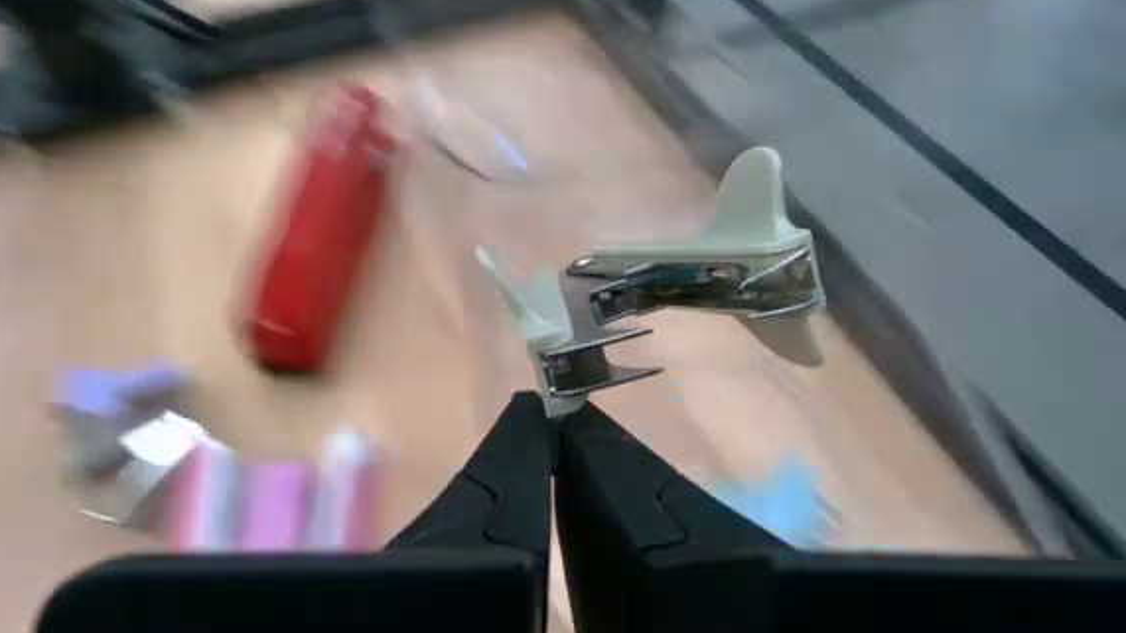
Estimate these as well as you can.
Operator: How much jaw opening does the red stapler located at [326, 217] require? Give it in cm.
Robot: 5 cm
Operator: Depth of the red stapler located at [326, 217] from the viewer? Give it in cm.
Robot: 32 cm
